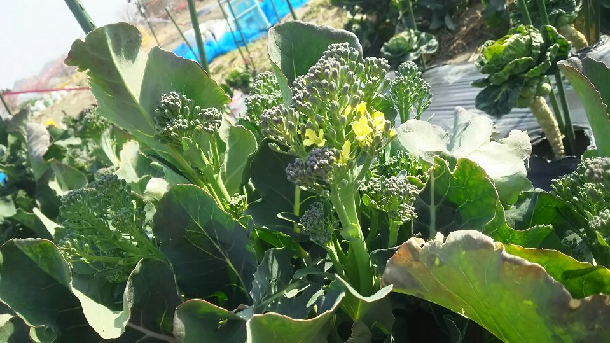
I need to know which of the broccoli plant at pixel (336, 137) and the leafy green vegetable at pixel (409, 46) is farther from the camera. Answer: The leafy green vegetable
distance from camera to the broad green leaf at pixel (138, 80)? Give it in inches. A rough figure will do. Write numbers in words. Answer: Thirty-one inches
